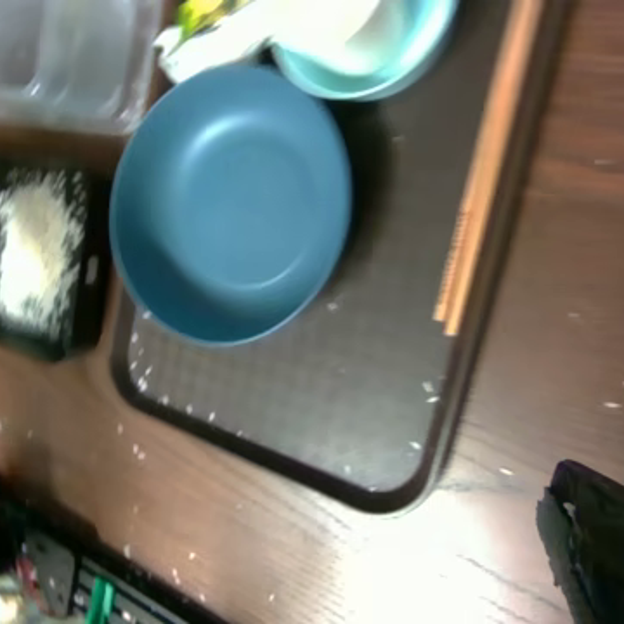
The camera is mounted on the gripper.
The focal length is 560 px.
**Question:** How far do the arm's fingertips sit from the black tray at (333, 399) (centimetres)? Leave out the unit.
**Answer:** 32.8

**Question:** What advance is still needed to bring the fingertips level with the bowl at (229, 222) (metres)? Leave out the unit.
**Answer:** 0.372

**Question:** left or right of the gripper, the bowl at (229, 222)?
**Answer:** left

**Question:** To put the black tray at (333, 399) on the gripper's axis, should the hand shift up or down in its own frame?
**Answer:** down

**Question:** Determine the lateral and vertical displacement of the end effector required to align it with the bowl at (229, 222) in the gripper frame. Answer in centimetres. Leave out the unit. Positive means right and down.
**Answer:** [-2.4, 5.4]

